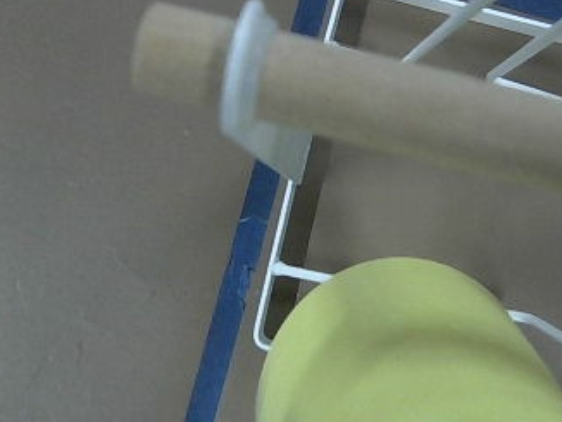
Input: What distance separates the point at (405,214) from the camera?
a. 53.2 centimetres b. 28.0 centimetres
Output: b
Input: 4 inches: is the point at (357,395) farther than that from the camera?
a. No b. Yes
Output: b
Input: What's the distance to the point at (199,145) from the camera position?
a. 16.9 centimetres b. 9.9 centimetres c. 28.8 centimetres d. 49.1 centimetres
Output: c
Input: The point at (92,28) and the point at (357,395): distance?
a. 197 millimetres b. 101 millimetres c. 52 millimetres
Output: a
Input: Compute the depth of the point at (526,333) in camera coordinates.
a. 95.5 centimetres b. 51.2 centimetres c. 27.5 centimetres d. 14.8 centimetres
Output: c
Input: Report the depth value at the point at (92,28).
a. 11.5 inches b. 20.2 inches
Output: a
